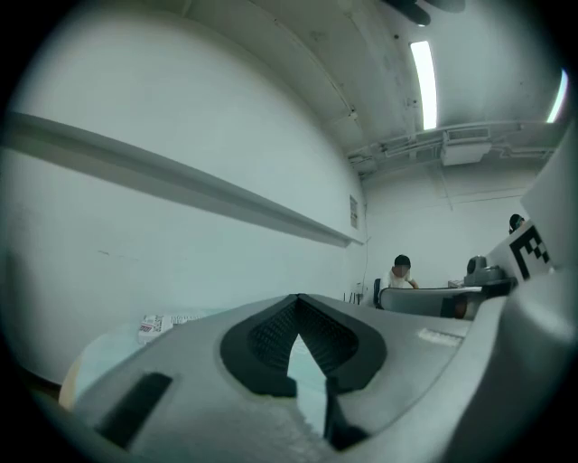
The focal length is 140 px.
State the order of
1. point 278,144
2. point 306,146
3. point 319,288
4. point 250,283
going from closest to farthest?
point 250,283 < point 278,144 < point 306,146 < point 319,288

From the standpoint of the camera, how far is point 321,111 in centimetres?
153.2

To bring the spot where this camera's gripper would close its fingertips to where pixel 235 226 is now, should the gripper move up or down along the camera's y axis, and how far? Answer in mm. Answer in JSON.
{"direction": "up", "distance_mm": 76}

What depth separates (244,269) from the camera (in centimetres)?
89.6

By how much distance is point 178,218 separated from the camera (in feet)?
2.09

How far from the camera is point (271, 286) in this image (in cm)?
103.8

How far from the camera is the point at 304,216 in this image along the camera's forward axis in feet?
4.03

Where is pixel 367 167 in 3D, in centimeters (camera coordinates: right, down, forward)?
(162.2, -132.1, 253.7)

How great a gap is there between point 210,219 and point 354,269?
234.3cm

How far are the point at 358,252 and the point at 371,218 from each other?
836 millimetres

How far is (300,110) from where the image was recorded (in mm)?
1331

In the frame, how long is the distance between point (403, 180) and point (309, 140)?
7.532 ft

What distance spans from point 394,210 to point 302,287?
241.1 cm

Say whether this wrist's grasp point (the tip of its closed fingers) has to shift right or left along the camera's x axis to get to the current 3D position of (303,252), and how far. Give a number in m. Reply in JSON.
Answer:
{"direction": "right", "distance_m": 0.126}

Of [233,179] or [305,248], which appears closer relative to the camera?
[233,179]

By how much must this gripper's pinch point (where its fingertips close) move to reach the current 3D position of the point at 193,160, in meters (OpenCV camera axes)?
(-0.514, -0.415, 0.469)

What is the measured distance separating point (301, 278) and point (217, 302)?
0.81 m

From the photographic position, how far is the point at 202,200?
2.455 feet

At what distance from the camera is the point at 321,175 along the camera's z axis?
4.871 ft

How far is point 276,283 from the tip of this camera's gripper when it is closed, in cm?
105.5

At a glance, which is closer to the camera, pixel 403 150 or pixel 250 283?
pixel 250 283

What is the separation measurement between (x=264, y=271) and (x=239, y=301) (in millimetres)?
282

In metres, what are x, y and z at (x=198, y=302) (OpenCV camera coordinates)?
(-0.533, 0.420, 0.643)

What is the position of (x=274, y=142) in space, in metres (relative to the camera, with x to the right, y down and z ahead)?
(-0.136, -0.712, 0.996)

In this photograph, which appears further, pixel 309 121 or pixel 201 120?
pixel 309 121

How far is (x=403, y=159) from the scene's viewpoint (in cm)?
221.0

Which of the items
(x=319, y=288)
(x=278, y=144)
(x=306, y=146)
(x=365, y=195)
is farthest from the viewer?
(x=365, y=195)
